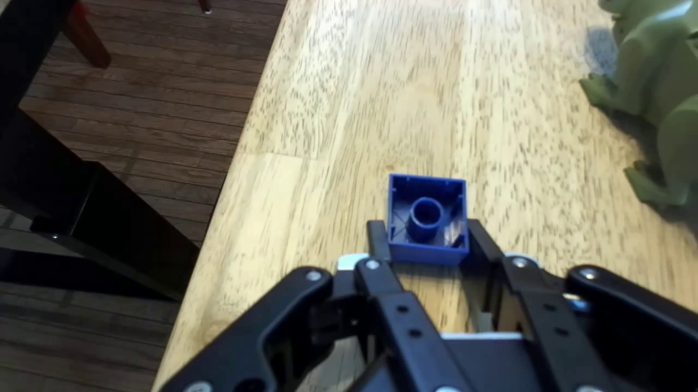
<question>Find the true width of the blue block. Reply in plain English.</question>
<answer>The span of the blue block from edge to edge is 3.2 cm.</answer>
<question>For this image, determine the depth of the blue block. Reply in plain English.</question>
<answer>The depth of the blue block is 16.6 cm.</answer>
